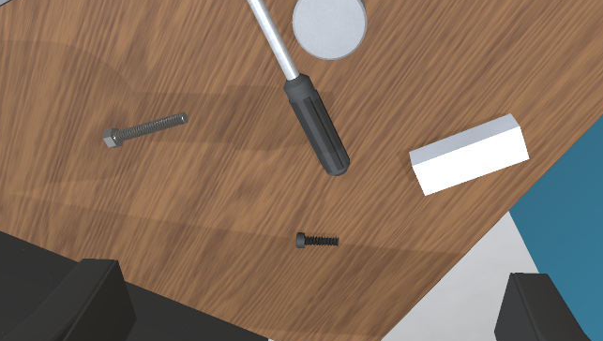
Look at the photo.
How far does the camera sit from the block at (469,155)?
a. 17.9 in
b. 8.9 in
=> b
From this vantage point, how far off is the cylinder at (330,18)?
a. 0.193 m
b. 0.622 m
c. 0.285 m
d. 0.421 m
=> a
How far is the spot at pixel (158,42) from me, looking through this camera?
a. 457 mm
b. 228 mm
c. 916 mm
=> b
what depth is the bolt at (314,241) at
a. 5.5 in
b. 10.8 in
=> b
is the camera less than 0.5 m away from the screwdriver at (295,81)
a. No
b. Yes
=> b
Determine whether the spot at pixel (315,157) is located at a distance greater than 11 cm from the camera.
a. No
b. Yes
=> b
